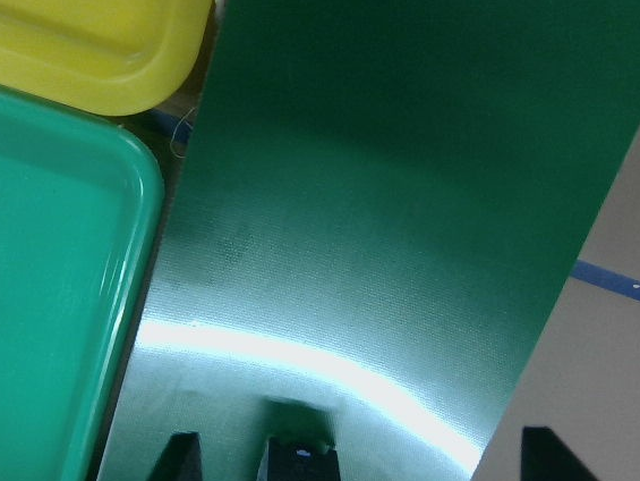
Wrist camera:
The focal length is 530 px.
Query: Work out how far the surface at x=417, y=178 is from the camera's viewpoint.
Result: 18.6 cm
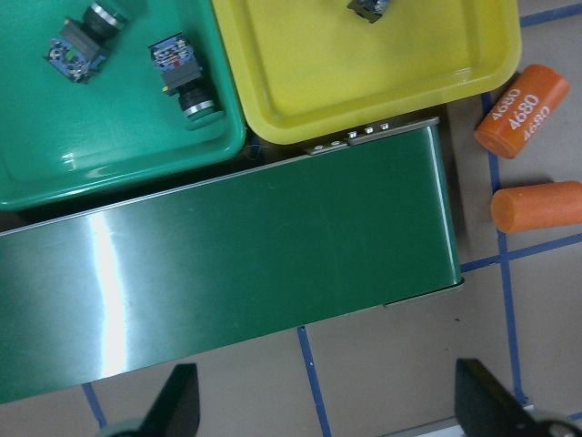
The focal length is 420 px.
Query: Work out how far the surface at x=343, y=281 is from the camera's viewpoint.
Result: 38.1 cm
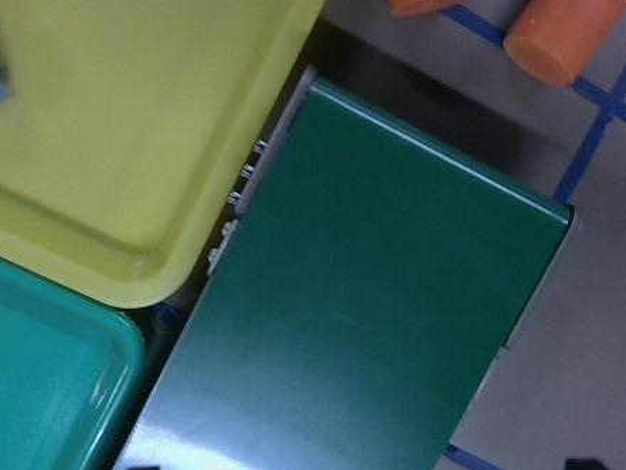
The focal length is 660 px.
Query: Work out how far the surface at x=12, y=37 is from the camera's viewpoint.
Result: 36.6 cm
